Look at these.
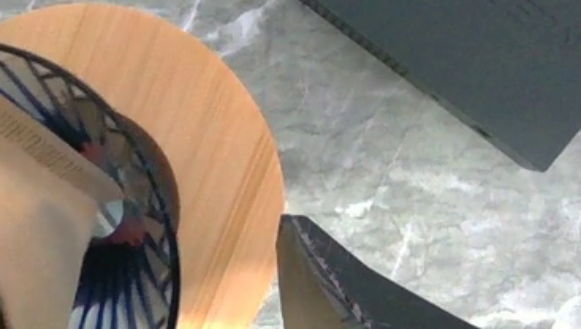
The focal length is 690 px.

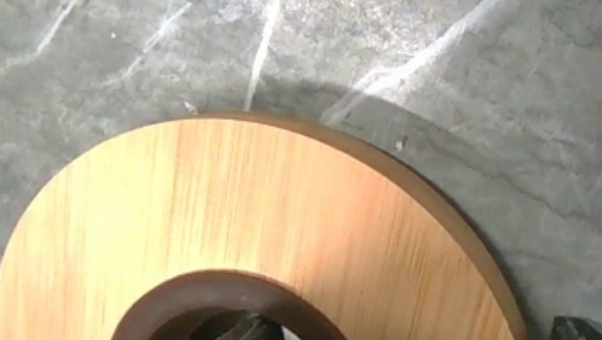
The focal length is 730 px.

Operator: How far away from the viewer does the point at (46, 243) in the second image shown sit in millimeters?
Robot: 160 millimetres
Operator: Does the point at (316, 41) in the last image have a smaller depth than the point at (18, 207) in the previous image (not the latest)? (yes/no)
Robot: No
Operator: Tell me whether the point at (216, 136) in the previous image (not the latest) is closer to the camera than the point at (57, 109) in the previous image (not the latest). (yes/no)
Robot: No
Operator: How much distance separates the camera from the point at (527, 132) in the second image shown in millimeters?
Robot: 131 millimetres
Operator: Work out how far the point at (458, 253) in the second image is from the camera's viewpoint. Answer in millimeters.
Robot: 126 millimetres
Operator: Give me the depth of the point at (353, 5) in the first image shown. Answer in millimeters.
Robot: 311 millimetres
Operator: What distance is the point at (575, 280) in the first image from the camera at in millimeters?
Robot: 343 millimetres
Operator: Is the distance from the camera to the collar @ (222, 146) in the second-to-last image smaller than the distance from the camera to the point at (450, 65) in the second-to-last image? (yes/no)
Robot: Yes
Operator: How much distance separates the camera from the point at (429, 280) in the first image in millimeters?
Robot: 343 millimetres
